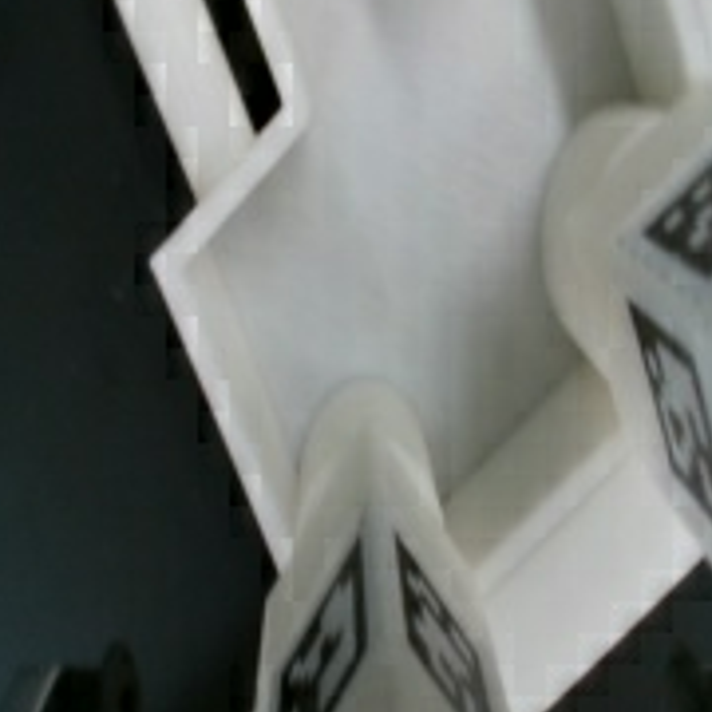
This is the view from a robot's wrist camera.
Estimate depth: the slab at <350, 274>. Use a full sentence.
The camera's distance to the slab at <350, 274> comes out to 150mm.
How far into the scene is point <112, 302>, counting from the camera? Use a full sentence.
The photo places point <112, 302> at a depth of 150mm.
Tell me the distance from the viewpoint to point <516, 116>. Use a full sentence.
Point <516, 116> sits 146mm from the camera.
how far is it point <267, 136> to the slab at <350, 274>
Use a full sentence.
The distance of point <267, 136> from the slab at <350, 274> is about 37mm.
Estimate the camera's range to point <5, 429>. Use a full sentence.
The camera depth at point <5, 429> is 154mm.
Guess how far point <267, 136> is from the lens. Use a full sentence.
Judging by eye, point <267, 136> is 119mm from the camera.
